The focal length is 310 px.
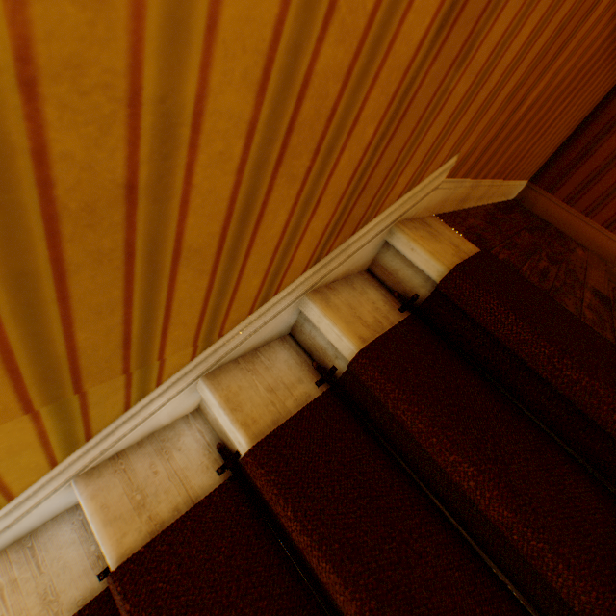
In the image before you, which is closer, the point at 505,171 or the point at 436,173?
the point at 436,173

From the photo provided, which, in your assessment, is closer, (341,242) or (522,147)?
(341,242)

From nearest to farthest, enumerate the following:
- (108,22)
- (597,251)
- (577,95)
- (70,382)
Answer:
(108,22)
(70,382)
(577,95)
(597,251)

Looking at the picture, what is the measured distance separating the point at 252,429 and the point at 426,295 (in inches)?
29.6

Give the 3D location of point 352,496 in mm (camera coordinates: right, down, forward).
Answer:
(121, 509, 833)

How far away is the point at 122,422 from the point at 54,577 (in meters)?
0.50

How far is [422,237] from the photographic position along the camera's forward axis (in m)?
1.09

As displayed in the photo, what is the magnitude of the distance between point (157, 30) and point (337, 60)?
0.27m

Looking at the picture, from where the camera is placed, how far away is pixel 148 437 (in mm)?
958

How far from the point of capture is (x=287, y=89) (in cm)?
43

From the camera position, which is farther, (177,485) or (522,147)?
(522,147)

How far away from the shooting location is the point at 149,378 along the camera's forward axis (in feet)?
2.43

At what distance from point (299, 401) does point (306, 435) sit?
0.37 feet

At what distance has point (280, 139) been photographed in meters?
0.49

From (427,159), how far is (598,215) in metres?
2.31

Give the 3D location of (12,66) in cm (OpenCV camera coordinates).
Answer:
(-24, -20, 25)

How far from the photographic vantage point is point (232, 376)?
95 cm

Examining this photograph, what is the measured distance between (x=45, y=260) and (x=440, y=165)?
42.3 inches

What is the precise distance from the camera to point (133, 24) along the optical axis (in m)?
0.28

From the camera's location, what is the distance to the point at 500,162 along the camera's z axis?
1521 mm

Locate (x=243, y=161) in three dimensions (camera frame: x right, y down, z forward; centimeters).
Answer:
(-10, -23, 47)

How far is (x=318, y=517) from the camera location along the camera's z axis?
2.50ft

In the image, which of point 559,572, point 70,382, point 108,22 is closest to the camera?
point 108,22
